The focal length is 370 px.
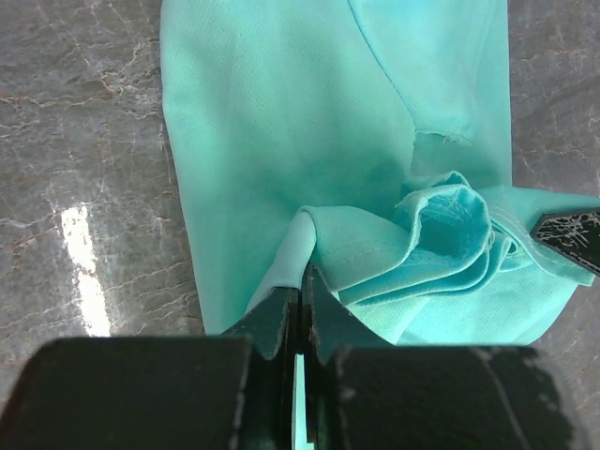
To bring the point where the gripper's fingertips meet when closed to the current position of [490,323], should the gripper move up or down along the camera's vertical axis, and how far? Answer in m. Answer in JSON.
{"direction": "down", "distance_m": 0.035}

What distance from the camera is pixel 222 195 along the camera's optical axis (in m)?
0.18

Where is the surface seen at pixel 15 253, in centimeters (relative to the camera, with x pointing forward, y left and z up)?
(16.3, 13.0, -1.2)

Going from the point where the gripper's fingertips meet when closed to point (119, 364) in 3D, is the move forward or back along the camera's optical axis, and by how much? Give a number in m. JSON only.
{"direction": "back", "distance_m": 0.117}

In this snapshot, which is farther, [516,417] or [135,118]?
[135,118]

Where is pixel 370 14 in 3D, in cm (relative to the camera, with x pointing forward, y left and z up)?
(18.4, -3.3, 10.7)

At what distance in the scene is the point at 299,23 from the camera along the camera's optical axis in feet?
0.54

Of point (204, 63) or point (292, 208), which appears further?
point (292, 208)

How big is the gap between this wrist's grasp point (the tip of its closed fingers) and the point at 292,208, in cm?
4.8

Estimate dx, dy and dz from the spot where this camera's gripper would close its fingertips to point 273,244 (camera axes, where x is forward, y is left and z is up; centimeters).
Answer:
(3.6, 1.4, 1.0)

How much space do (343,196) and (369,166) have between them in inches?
0.81

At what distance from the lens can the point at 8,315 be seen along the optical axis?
0.547 feet

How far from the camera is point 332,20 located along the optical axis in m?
0.17

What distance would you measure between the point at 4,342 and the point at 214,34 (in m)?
0.17

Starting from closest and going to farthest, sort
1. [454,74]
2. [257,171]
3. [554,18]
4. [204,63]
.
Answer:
1. [204,63]
2. [257,171]
3. [454,74]
4. [554,18]

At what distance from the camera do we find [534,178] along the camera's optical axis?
10.49 inches

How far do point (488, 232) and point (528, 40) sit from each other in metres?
0.18

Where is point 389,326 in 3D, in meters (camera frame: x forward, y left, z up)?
(0.164, -0.038, -0.045)

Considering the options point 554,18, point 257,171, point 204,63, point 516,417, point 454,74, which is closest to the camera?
point 516,417

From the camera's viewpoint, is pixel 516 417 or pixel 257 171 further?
pixel 257 171

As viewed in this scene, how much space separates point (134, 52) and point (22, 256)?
0.346ft

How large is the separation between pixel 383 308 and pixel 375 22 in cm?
14.2

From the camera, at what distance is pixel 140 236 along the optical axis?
0.592ft

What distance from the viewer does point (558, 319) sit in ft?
0.99

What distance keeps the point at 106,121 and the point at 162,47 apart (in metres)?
0.04

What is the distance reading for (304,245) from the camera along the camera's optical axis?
0.446 feet

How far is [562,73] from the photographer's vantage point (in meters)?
0.26
